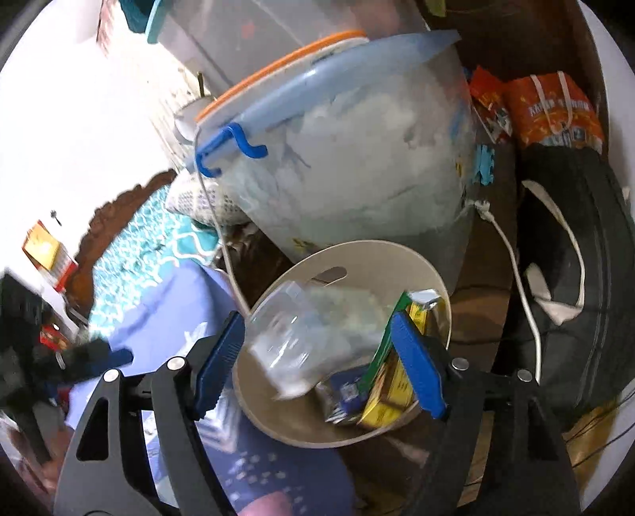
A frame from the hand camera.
is the translucent storage tub near (357, 178) nearer to camera compared to the point at (273, 218)
Return a boolean.
True
What's the depth to the point at (303, 274) (cm)? Round it.
Around 29cm.
Need depth of the point at (344, 115) from the camera. [cm] Round it.
Around 19cm.
Let me know the depth of the point at (497, 189). [cm] Round it.
Around 47cm.
Of the two, the point at (158, 114) and the point at (214, 390), which is closest to the camera?
The point at (214, 390).
Estimate the camera's range to the point at (174, 314). [cm] Round it.
Around 38cm.
